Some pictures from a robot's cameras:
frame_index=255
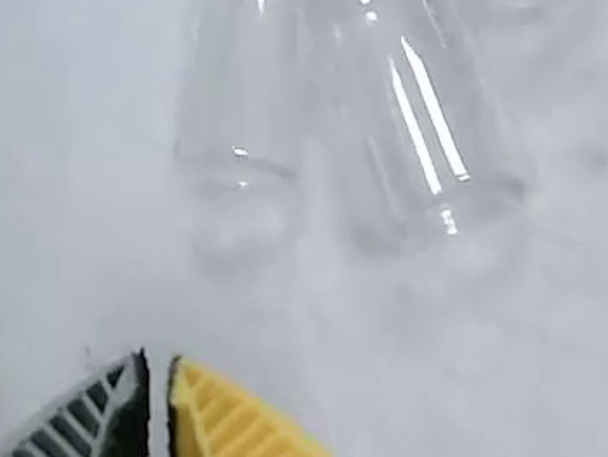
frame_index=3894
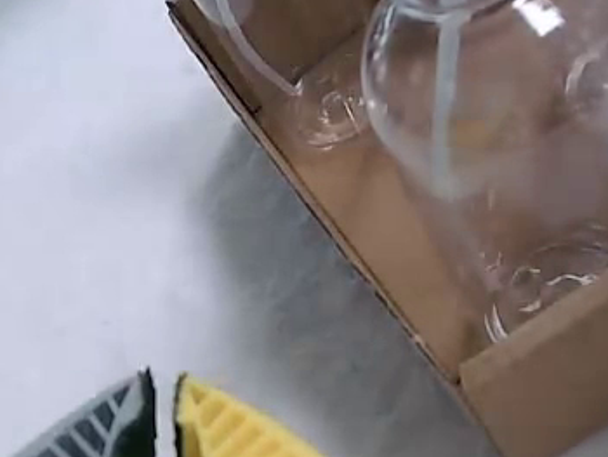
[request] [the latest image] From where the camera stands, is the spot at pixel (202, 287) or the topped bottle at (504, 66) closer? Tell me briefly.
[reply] Closer: the topped bottle at (504, 66)
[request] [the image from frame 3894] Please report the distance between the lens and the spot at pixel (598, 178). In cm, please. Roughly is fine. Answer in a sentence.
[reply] I'd estimate 12 cm.
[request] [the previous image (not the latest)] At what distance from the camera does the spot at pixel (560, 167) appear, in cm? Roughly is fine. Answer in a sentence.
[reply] The camera is 23 cm from the spot at pixel (560, 167).
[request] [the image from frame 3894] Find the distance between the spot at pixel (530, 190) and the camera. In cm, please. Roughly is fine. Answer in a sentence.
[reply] The camera is 12 cm from the spot at pixel (530, 190).
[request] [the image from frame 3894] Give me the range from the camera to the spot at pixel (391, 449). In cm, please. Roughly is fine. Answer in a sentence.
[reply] Its depth is about 17 cm.
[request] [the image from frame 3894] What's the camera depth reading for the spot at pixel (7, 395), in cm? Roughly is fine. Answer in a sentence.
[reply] The spot at pixel (7, 395) sits about 21 cm away.
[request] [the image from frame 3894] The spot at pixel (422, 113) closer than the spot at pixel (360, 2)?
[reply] Yep
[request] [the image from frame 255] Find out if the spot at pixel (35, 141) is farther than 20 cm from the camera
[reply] Yep
